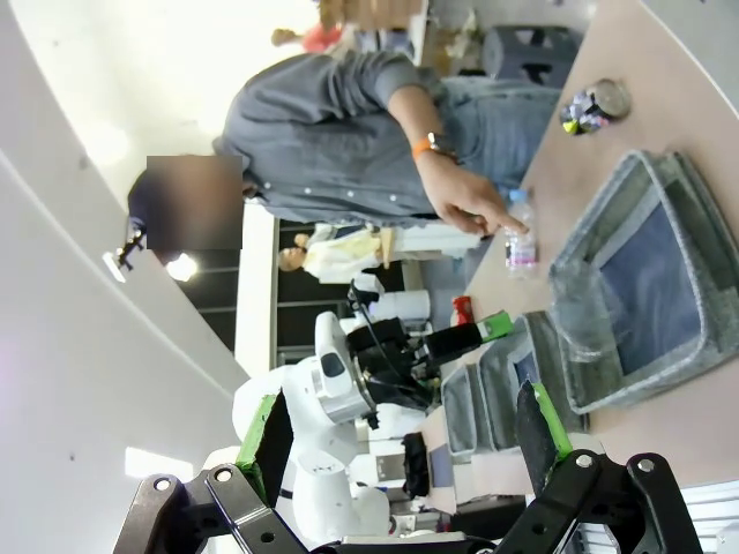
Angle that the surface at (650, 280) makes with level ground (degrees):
1
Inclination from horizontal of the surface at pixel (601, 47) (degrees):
0
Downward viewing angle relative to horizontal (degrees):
4
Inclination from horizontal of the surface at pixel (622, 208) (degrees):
86
